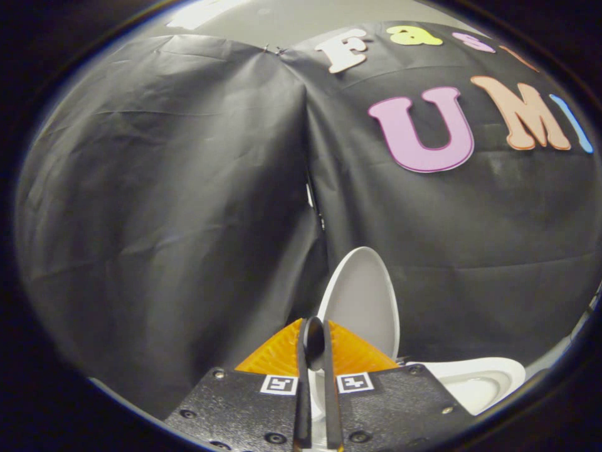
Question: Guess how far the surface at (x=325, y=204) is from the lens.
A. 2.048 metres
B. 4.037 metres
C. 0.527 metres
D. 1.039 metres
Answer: C

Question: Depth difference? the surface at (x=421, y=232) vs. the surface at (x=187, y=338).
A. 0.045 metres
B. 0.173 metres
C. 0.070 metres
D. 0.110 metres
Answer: B

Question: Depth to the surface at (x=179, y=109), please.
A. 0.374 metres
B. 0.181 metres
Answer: A

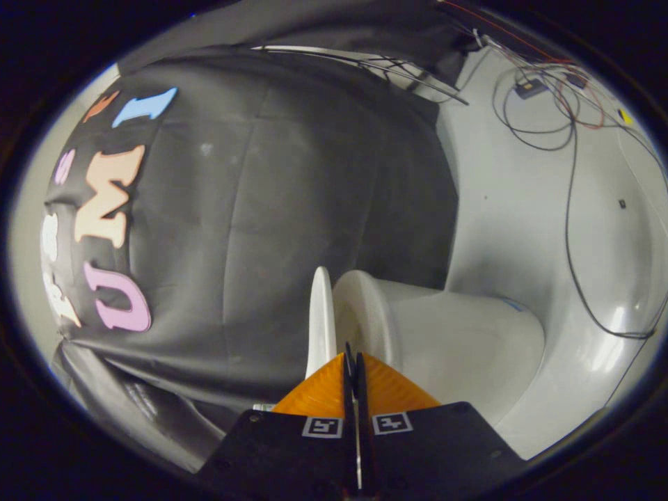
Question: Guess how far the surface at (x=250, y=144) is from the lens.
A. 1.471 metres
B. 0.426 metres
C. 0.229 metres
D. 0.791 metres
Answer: B

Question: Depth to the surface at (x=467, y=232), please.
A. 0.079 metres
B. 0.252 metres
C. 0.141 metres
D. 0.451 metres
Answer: D

